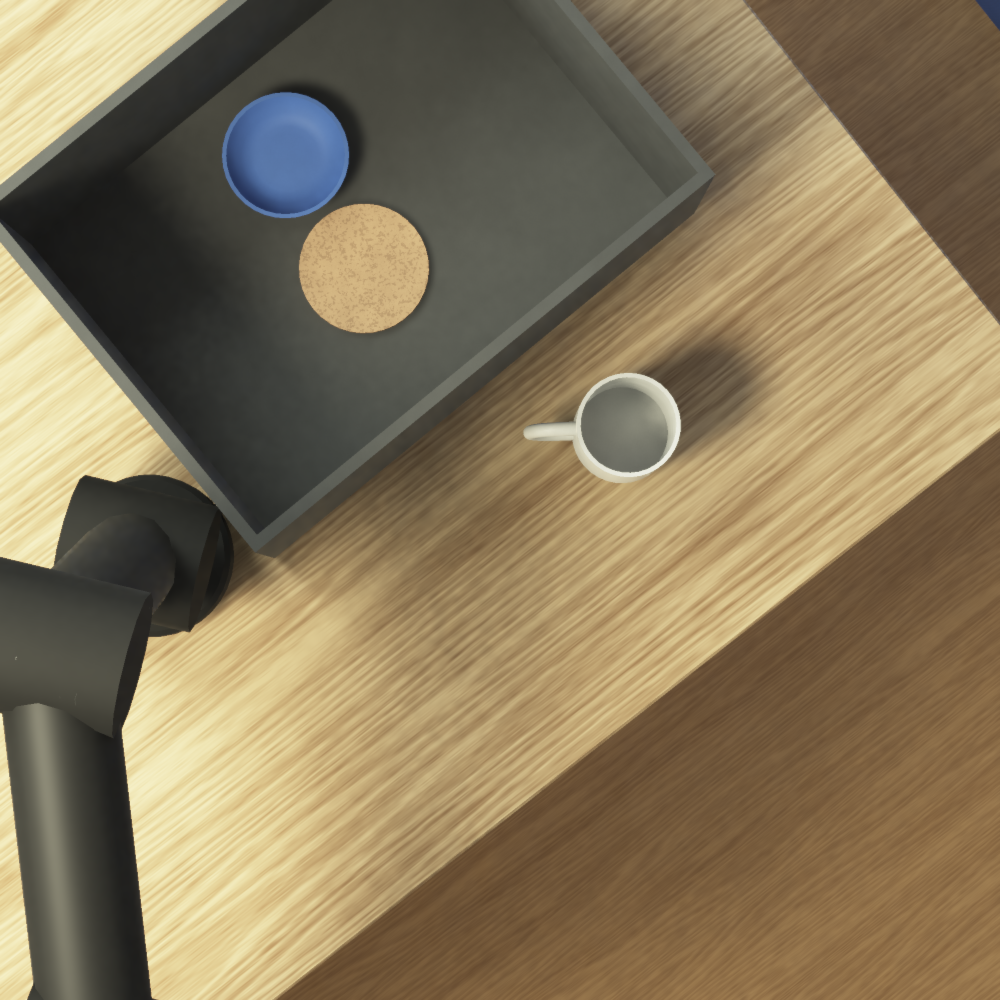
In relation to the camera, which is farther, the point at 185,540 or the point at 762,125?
the point at 762,125

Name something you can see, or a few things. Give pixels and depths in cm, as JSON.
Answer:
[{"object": "mug", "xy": [619, 428], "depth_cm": 191.3}]

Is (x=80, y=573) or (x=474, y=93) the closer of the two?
(x=80, y=573)

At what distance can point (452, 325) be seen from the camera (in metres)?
1.916

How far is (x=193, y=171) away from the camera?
192.0 centimetres

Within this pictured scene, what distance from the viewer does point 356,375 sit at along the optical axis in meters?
1.914

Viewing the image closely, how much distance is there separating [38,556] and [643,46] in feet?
1.912

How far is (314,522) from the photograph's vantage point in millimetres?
1886

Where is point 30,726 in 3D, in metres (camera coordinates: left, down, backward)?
(0.273, 0.132, -1.516)

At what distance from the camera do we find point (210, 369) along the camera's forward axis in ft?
6.277

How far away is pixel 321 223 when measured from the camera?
191.5 cm

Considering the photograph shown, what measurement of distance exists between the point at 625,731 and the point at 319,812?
2.331 ft

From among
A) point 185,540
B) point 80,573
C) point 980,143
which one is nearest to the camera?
point 80,573

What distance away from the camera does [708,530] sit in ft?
6.282

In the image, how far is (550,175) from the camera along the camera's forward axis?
1922mm

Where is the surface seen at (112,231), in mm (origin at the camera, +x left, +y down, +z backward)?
(285, -197, -1917)

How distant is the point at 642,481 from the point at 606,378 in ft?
0.370

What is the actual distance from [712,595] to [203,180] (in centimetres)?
48.3
